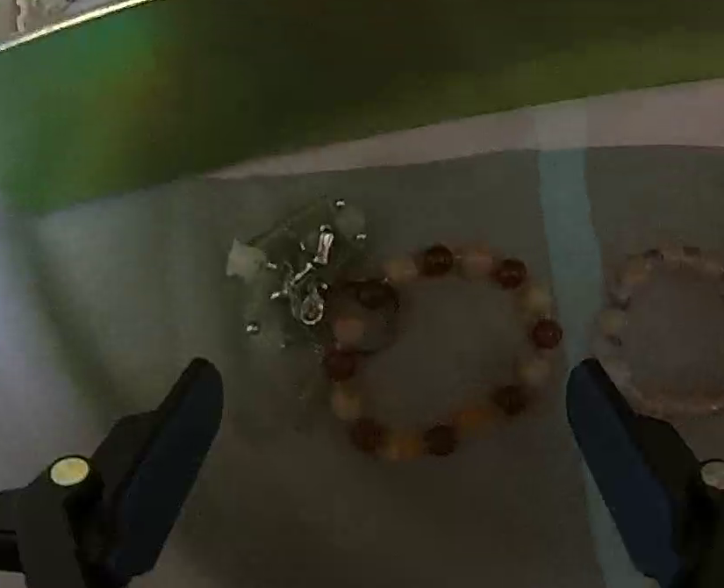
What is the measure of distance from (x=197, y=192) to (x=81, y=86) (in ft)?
0.178

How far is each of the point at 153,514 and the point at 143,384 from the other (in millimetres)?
60

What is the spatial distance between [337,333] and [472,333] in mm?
34

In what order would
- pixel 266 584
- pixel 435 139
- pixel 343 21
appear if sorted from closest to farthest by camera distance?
pixel 343 21
pixel 266 584
pixel 435 139

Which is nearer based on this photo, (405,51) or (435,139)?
(405,51)

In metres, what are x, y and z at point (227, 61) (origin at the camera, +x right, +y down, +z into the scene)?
(-0.027, -0.045, 0.098)

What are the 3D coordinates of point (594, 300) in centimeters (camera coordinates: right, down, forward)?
(6.3, 0.3, 13.8)

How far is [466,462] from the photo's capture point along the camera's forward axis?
5.14 inches

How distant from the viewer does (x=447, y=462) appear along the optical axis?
13.1 centimetres

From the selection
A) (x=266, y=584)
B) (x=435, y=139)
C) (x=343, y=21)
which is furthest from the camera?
(x=435, y=139)

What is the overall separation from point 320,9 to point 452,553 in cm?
12.8

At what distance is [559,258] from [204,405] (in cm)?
9.8

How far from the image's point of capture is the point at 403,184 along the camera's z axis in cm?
14.4

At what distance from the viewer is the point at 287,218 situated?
14.2 cm

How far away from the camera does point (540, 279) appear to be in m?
0.139

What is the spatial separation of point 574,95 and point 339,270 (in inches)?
3.47

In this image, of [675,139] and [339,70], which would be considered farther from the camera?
[675,139]

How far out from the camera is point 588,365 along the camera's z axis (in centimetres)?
10.7

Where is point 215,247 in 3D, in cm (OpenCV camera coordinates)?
(-3.9, -1.2, 14.1)

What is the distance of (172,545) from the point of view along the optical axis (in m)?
0.126

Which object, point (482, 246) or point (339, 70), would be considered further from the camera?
point (482, 246)

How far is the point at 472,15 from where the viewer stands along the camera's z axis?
0.100 metres

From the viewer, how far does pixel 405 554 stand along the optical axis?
12.6 cm
